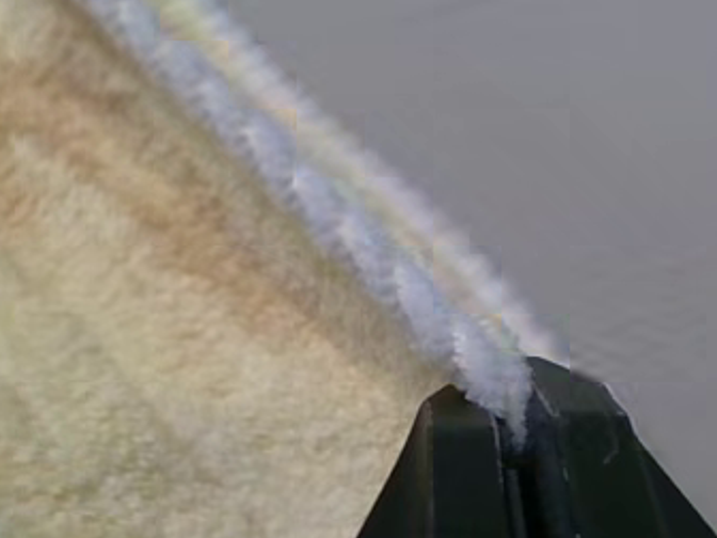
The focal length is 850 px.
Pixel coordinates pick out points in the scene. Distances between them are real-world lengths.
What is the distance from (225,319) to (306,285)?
1.3 centimetres

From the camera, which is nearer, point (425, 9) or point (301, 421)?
point (301, 421)

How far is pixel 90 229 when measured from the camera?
0.135m

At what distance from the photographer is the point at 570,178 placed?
0.208 meters

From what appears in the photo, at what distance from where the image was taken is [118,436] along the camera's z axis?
4.64 inches

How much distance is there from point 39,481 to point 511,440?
0.072 m

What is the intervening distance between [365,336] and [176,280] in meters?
0.032

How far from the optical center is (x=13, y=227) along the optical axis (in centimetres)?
14.0

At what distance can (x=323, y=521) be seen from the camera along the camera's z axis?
0.107m

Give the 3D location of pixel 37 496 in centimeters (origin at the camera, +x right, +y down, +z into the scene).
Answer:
(-4.4, 3.2, 11.8)

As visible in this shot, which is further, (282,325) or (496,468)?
(282,325)

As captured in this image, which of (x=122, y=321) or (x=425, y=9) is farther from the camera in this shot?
(x=425, y=9)

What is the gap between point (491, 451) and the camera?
7.3cm

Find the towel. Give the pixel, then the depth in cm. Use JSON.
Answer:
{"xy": [73, 391], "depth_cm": 12.3}

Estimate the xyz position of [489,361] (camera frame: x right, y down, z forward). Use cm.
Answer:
(1.4, 1.0, 8.6)

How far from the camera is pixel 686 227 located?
0.202m

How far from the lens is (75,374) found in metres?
0.124

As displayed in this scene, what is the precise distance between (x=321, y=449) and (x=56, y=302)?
49 millimetres
